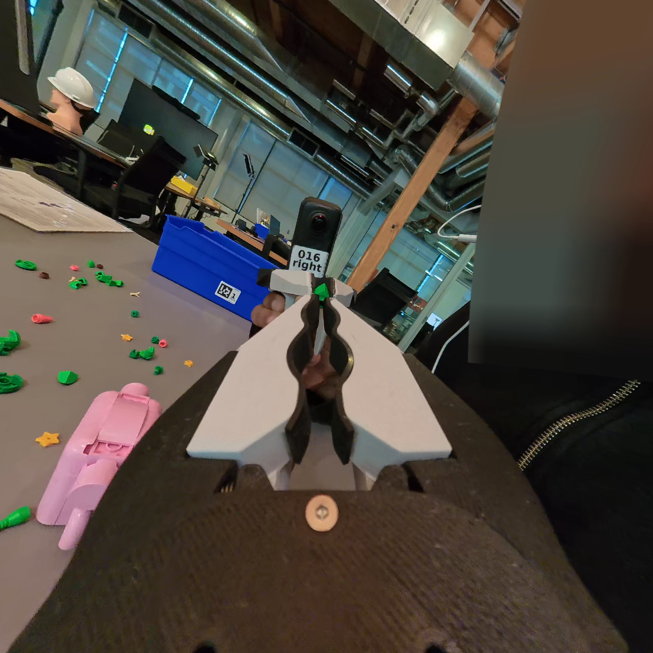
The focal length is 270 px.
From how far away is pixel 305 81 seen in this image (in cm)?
389.0

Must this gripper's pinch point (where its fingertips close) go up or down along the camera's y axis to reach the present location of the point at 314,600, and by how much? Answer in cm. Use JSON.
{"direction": "down", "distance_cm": 5.5}

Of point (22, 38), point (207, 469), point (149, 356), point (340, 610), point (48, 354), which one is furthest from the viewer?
point (22, 38)

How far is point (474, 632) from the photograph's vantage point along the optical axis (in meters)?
0.038

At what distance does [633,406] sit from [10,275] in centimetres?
53.4

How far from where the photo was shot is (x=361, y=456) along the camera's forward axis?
7.2 centimetres

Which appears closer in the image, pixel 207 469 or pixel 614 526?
pixel 207 469

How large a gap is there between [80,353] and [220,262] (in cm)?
29.5

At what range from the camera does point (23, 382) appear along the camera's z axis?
18.5 centimetres

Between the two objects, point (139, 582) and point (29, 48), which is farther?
point (29, 48)

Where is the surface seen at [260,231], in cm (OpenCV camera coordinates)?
(-58.3, -83.1, 240.4)

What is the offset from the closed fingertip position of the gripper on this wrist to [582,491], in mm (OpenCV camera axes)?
(156, 115, 14)

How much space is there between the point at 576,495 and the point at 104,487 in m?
0.256

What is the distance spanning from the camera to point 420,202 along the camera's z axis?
13.084ft

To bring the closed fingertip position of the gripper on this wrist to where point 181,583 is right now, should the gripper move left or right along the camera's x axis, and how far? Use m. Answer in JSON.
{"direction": "left", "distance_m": 0.022}

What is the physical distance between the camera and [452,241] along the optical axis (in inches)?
192.57

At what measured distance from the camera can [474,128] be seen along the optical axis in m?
2.857

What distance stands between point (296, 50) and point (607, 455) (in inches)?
216.38

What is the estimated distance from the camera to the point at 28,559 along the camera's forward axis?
118mm

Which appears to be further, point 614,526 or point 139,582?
point 614,526

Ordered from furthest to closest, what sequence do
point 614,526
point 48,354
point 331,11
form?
point 331,11 → point 48,354 → point 614,526

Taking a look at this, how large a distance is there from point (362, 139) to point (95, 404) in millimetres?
5504

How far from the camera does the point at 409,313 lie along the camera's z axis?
4.813m

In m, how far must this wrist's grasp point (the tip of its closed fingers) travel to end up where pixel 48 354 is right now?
0.230

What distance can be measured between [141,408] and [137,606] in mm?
137

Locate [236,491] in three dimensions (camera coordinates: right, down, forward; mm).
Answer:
(-19, 34, 56)

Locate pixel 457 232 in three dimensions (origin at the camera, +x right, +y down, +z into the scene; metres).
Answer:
(1.981, -1.425, 4.151)
